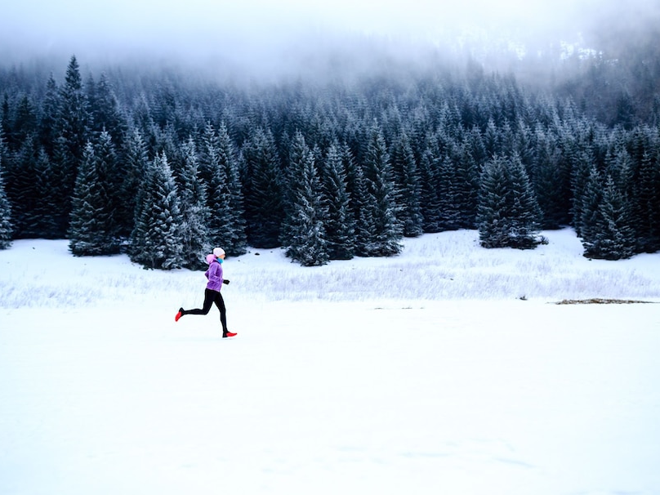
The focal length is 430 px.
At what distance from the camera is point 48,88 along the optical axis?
76.6 metres

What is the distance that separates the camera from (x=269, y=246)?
5117cm

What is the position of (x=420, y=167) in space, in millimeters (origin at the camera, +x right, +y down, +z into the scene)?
(12634, -11254, 59473)

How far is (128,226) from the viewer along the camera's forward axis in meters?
47.1

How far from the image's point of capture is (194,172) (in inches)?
1711

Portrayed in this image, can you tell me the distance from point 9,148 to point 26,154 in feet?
55.4

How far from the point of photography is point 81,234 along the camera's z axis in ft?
138

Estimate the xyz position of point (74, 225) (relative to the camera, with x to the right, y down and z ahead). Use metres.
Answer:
(-25.60, -2.17, 43.00)

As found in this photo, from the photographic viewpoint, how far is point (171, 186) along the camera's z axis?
39897mm

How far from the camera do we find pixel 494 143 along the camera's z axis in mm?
74969

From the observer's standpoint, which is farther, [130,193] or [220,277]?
[130,193]

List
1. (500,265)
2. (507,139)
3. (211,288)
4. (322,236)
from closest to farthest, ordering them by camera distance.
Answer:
(211,288), (500,265), (322,236), (507,139)

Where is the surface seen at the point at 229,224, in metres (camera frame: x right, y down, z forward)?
(-10.79, -2.51, 46.11)

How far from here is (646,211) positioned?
43.4m

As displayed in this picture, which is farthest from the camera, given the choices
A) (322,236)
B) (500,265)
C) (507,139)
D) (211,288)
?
(507,139)

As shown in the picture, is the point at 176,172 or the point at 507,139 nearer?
the point at 176,172

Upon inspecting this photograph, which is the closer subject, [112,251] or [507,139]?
[112,251]

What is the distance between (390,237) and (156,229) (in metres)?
23.9

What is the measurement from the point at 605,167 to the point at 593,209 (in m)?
11.4

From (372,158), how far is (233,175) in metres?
16.4

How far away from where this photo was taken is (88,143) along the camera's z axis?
150 feet

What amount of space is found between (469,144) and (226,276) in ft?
148

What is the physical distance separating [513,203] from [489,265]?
15.2m
